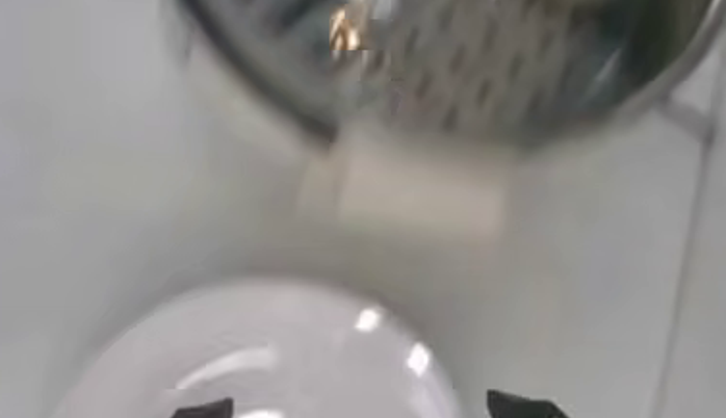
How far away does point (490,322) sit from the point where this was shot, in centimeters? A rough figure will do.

approximately 50 cm

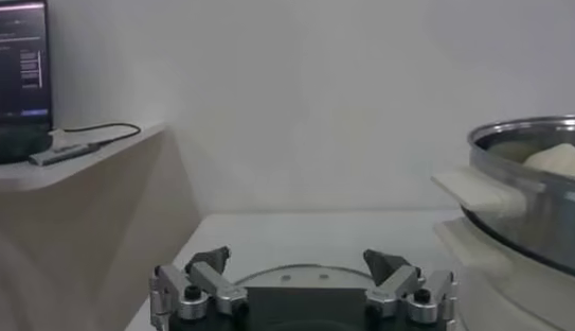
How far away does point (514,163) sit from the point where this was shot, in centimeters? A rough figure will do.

approximately 29 cm

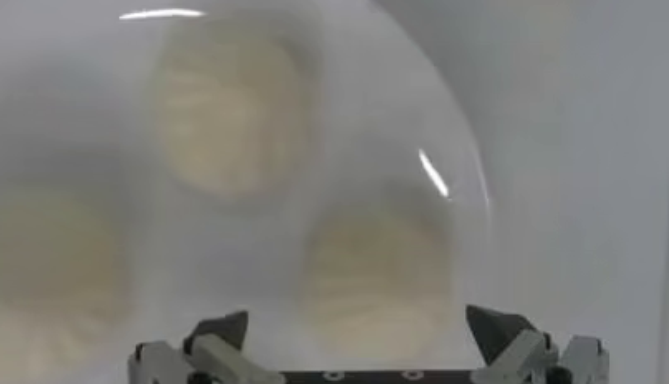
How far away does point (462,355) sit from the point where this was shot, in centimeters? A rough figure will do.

approximately 32 cm

